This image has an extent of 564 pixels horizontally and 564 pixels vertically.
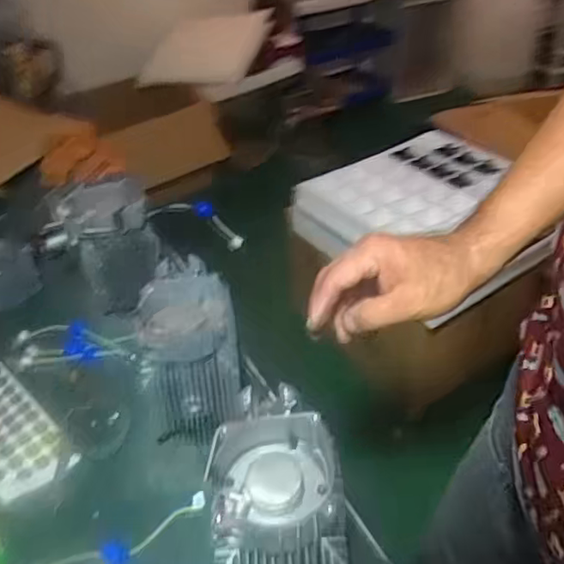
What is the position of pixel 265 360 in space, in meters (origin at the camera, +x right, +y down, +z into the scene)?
(-0.057, 0.235, 1.825)

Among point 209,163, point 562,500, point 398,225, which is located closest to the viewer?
point 562,500

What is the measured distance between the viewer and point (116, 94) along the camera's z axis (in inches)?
93.24

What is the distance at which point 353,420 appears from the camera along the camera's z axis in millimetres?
1815

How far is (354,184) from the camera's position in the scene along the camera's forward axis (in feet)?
5.108

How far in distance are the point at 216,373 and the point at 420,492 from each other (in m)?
1.241

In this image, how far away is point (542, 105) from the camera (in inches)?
77.05

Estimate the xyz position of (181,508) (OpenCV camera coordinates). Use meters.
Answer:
(-0.124, 0.268, 0.722)

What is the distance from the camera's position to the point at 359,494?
1.777 m

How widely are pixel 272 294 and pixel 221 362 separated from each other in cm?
127.5

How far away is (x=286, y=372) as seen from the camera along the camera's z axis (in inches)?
71.58

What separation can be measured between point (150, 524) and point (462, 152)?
137.6 centimetres

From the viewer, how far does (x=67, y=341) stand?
937 mm

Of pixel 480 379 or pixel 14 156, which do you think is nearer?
pixel 14 156

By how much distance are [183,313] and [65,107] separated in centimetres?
189.2

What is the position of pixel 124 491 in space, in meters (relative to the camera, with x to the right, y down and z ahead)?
(-0.201, 0.260, 0.749)

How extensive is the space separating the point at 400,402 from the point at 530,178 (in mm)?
1449

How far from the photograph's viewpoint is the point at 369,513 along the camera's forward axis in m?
1.747

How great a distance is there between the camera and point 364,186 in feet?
5.053

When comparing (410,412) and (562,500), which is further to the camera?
(410,412)

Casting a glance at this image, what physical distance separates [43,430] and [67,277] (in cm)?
37.2

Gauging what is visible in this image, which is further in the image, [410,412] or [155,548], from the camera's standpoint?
[410,412]

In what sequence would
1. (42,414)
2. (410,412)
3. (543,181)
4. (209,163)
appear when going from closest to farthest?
(543,181) → (42,414) → (410,412) → (209,163)
